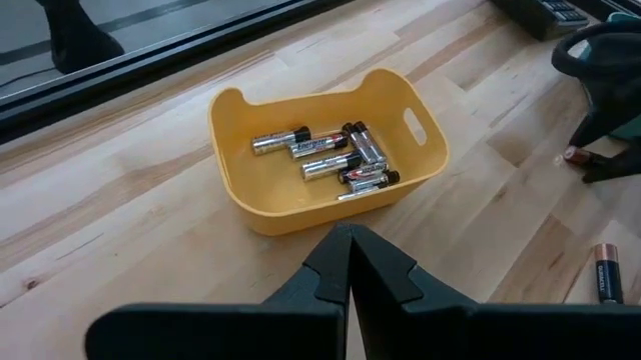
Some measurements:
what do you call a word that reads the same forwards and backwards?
it's called a palindrome.
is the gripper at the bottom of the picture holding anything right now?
no, the black gripper at the bottom doesn't seem to be holding anything.
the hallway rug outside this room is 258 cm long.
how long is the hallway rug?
the hallway rug is 258 cm long.
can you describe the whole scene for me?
a yellow bin with a handle hole sits on a light wooden surface with several batteries inside. a black gripper reaches in from the bottom, and a black and copper battery stands or lies off to the right. there's another black device at the right edge and a dark object with buttons near the top right.
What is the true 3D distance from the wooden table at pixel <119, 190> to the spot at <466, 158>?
Approximately 11.3 in.
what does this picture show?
it shows a yellow bin with several batteries in it on a wooden surface, with a black gripper at the bottom edge.
